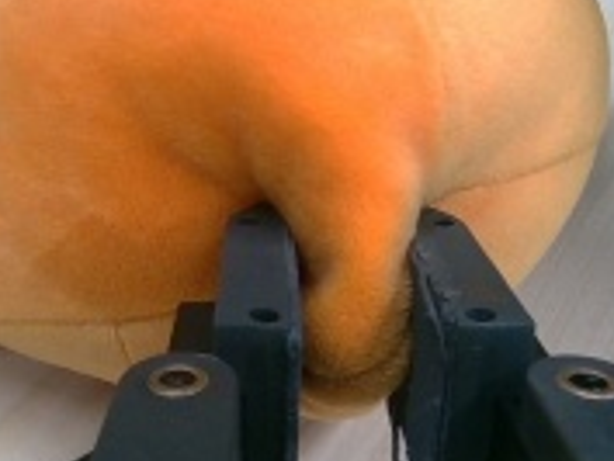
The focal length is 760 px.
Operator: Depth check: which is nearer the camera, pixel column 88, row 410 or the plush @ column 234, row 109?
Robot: the plush @ column 234, row 109
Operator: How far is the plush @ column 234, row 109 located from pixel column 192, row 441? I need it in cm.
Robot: ~4.3 cm
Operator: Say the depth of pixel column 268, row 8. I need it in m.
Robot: ~0.088 m
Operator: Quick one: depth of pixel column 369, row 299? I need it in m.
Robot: ~0.090 m
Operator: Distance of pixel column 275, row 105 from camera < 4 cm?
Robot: no
